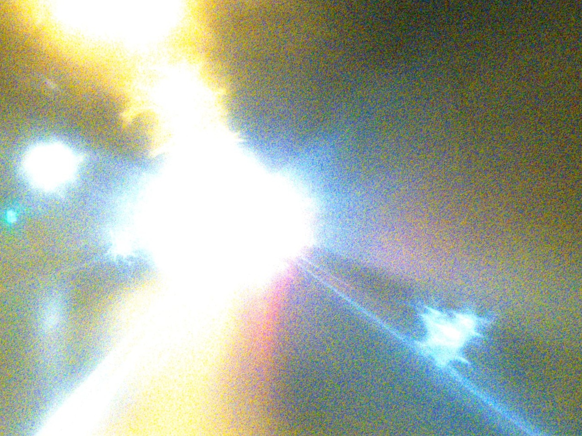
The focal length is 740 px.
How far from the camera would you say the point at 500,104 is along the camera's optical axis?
35.3 feet

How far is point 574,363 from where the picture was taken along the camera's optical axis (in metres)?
6.93

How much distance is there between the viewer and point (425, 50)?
549 inches

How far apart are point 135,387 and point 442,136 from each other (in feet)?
29.5

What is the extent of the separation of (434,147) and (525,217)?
181 inches

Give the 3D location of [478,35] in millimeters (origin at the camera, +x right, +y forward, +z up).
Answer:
(2794, 11208, 2603)

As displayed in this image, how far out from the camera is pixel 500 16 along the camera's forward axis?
34.1 feet

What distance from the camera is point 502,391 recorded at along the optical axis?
650cm

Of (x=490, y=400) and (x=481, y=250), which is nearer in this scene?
(x=490, y=400)

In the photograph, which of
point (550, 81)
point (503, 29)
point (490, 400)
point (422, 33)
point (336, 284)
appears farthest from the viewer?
point (336, 284)

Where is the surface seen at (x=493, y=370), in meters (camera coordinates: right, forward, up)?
(1.98, 7.35, -1.42)

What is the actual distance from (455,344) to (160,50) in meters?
9.88

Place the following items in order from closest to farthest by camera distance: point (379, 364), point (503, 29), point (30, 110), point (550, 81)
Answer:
point (379, 364) < point (550, 81) < point (503, 29) < point (30, 110)

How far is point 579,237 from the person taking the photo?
28.9 ft

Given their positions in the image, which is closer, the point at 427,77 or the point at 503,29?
the point at 503,29

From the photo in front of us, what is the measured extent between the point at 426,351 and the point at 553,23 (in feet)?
13.5

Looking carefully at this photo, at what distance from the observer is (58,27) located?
1433 cm

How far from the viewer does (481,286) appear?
11.9 metres

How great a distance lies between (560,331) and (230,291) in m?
18.7

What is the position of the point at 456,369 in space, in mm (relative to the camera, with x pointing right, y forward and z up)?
(1652, 7512, -1448)

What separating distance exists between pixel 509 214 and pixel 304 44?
7153mm

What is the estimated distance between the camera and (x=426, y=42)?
1378 centimetres

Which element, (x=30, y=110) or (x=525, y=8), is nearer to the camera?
(x=525, y=8)
